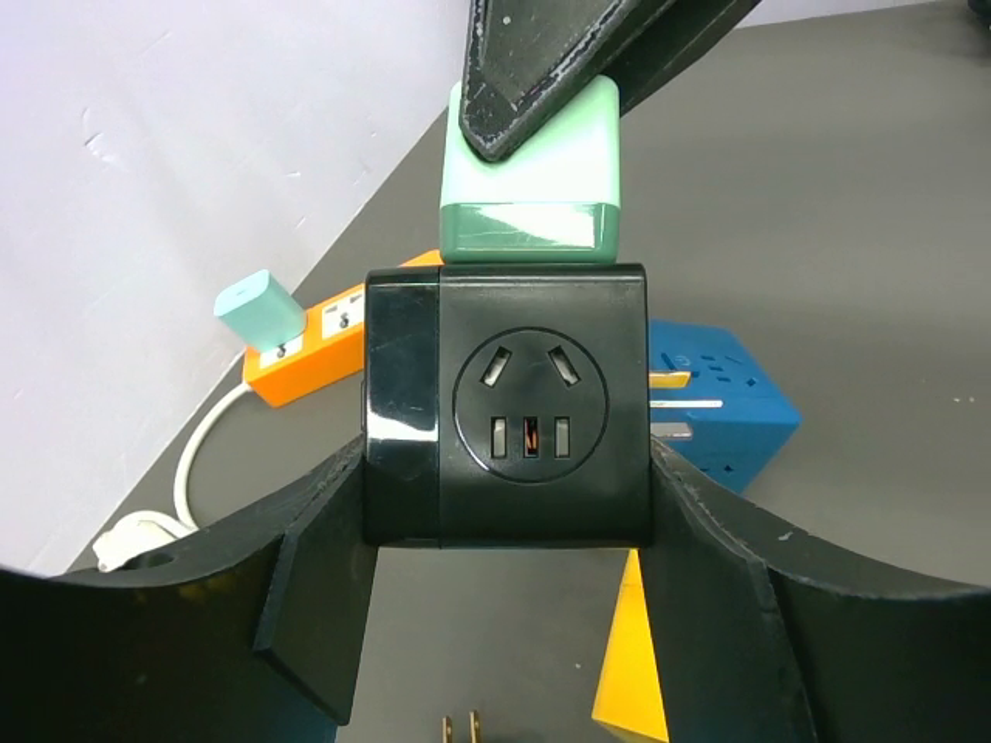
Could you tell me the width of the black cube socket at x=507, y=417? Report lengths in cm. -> 5.7 cm.
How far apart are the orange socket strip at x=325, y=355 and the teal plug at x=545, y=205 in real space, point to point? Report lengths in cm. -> 31.1 cm.
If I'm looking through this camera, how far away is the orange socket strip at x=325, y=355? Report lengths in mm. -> 407 mm.
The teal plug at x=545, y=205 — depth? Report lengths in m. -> 0.124 m.
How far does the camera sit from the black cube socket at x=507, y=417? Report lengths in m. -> 0.120 m.
